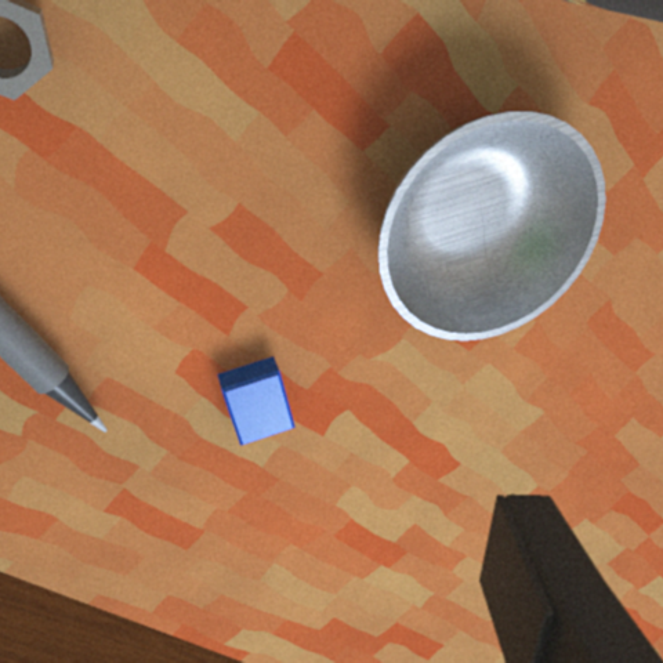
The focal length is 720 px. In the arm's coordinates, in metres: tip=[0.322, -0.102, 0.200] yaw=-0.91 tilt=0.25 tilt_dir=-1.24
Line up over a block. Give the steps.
Block: pixel (256, 401)
Where the gripper would land: (154, 235)
Gap right in the image ≈ 0.036 m
Gap up in the image ≈ -0.070 m
Image right, in the arm's axes = (cos(yaw), sin(yaw)) = (cos(-0.91), sin(-0.91)) = (0.614, -0.790)
Image up, in the arm's axes = (-sin(yaw), cos(yaw)) = (0.790, 0.614)
Move = gap right × image right + gap up × image up = 0.036 × (0.614, -0.790) + (-0.070) × (0.790, 0.614) = (-0.033, -0.071) m
Target = tip + move = (0.322, -0.102) + (-0.033, -0.071) = (0.289, -0.173) m
Length of the move = √((-0.033)² + (-0.071)²) = 0.078 m
Lined up to begin with (within 0.02 m)? 0.078 ≥ 0.02, so no
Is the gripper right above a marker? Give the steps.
Marker: pixel (3, 330)
Where the gripper would land: (154, 235)
Gap right in the image ≈ -0.054 m
Gap up in the image ≈ -0.026 m
Image right, in the arm's axes = (cos(yaw), sin(yaw)) = (cos(-0.91), sin(-0.91)) = (0.614, -0.790)
Image up, in the arm's axes = (-sin(yaw), cos(yaw)) = (0.790, 0.614)
Move = gap right × image right + gap up × image up = -0.054 × (0.614, -0.790) + (-0.026) × (0.790, 0.614) = (-0.054, 0.027) m
Target = tip + move = (0.322, -0.102) + (-0.054, 0.027) = (0.268, -0.075) m
Length of the move = √((-0.054)² + 0.027²) = 0.060 m
Lined up (within 0.02 m)? 0.060 ≥ 0.02, so no
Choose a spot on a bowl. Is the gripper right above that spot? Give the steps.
Bowl: pixel (491, 225)
Where the gripper would land: (154, 235)
Gap right in the image ≈ 0.133 m
Gap up in the image ≈ -0.003 m
Image right, in the arm's axes = (cos(yaw), sin(yaw)) = (cos(-0.91), sin(-0.91)) = (0.614, -0.790)
Image up, in the arm's axes = (-sin(yaw), cos(yaw)) = (0.790, 0.614)
Move = gap right × image right + gap up × image up = 0.133 × (0.614, -0.790) + (-0.003) × (0.790, 0.614) = (0.079, -0.107) m
Target = tip + move = (0.322, -0.102) + (0.079, -0.107) = (0.401, -0.209) m
Length of the move = √(0.079² + (-0.107)²) = 0.133 m
Lined up (within 0.02 m)? 0.133 ≥ 0.02, so no
